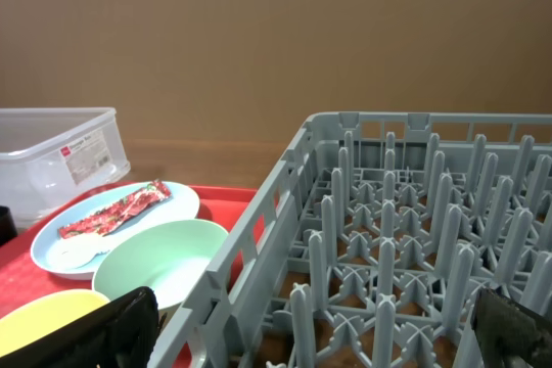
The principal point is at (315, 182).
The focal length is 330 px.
Please state where the red wrapper is relative to the camera as three numbers (x, y, z) in centimetres, using axes x right, y down, z forward.
Answer: (-26.7, 5.1, 41.0)
Determine the 3D coordinates of the white label in the camera frame, defined as x right, y down, z forward, and express them in centimetres.
Answer: (-33.7, -4.4, 48.3)
